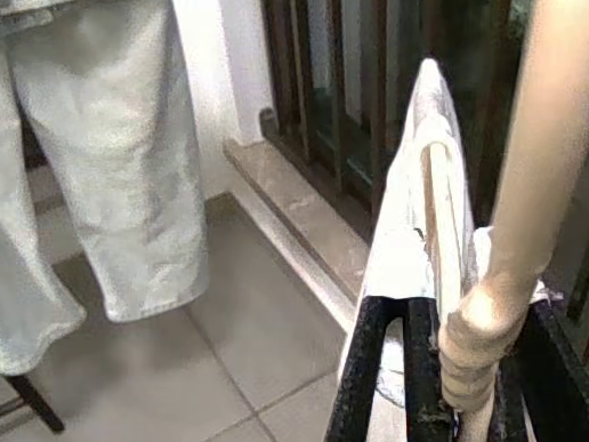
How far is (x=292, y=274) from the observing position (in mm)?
1747

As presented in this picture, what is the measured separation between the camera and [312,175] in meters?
1.68

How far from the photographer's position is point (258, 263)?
1796 mm

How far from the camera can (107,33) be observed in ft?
3.34

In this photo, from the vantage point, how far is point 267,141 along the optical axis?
5.994 feet

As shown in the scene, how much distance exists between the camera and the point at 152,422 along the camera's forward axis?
1549 mm

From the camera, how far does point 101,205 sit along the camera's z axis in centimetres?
115.4
